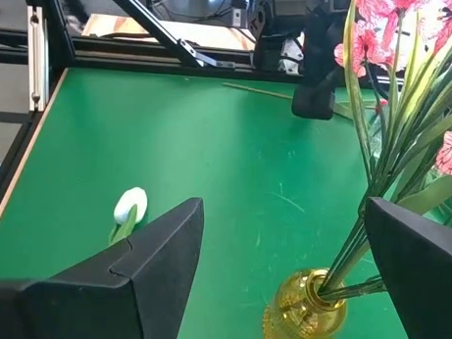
### what's the forward distance to the white tulip at (133,197) from the fingertips along the gripper's pointing direction
23.6 centimetres

### The white tulip at (133,197), left or right of the fingertips, and how much?
16.2 centimetres to the left

### Compute the x-y correction (tool frame, no approach) needed to point the gripper at the vase.
2.2 centimetres to the right; 16.0 centimetres down

### Along the gripper's pointing direction, how far is the fingertip plane from the vase?
10.4 centimetres

